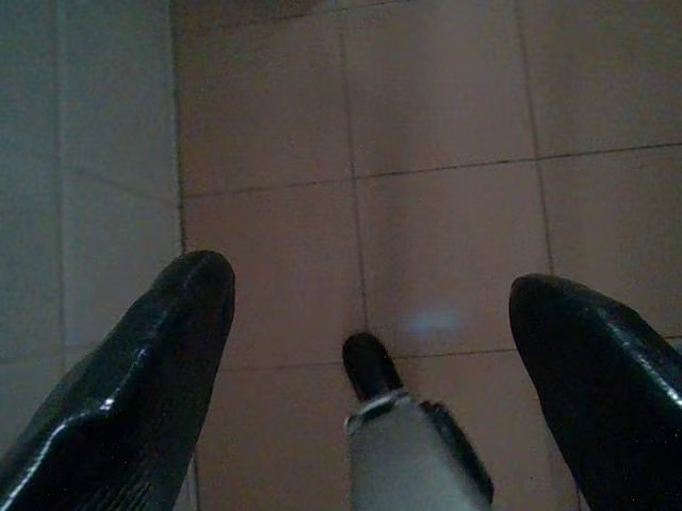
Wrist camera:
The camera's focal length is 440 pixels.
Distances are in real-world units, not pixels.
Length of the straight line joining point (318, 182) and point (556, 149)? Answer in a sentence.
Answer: I get 36.9 centimeters.
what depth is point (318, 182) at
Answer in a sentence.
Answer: It's about 68.2 centimeters away.
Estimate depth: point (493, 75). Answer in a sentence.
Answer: It's roughly 66.8 centimeters from the lens.
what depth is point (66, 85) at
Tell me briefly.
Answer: Maybe 45.8 centimeters.
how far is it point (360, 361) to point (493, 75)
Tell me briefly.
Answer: ~48.5 centimeters
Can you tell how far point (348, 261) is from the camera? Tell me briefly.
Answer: 66.7 centimeters.
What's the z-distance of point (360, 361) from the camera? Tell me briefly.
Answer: Around 62.4 centimeters.
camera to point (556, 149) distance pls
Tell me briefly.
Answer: Maybe 65.1 centimeters.
